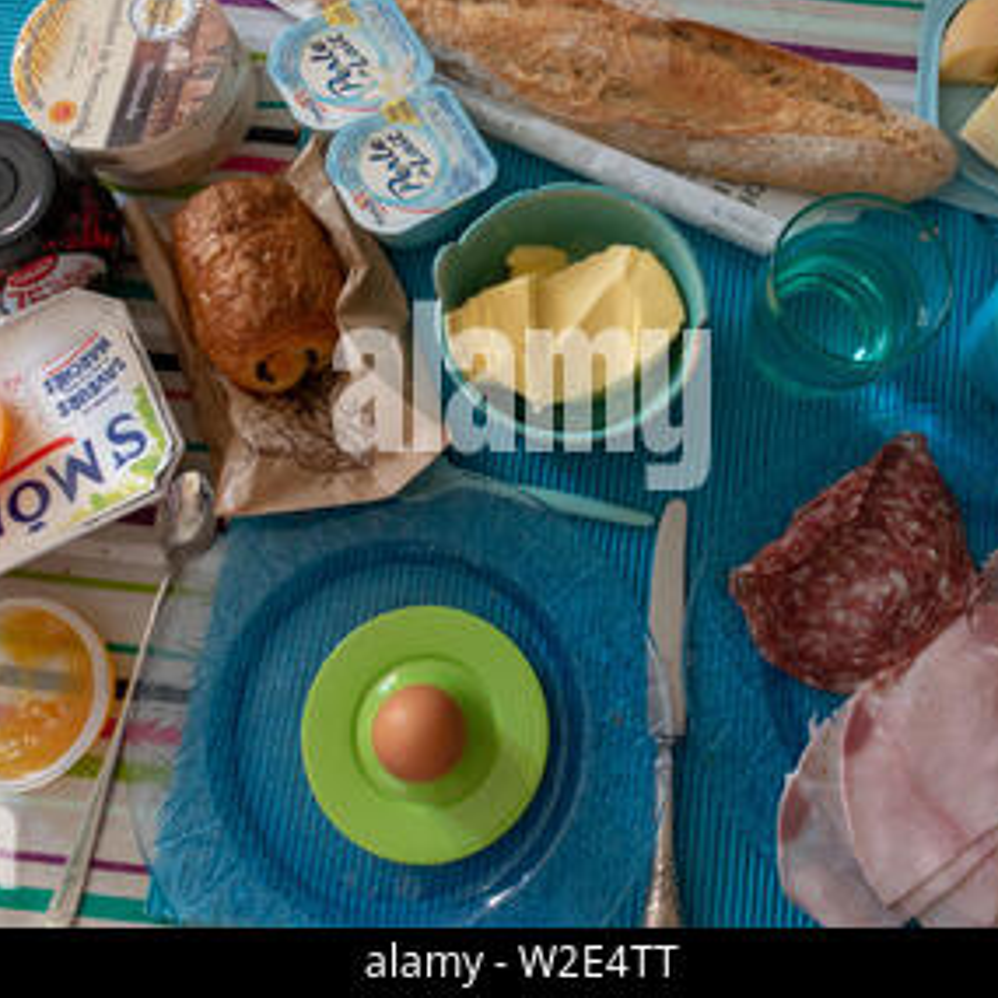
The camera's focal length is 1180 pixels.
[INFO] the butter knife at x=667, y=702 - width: 1.6 centimetres
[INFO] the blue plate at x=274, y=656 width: 24.3 centimetres
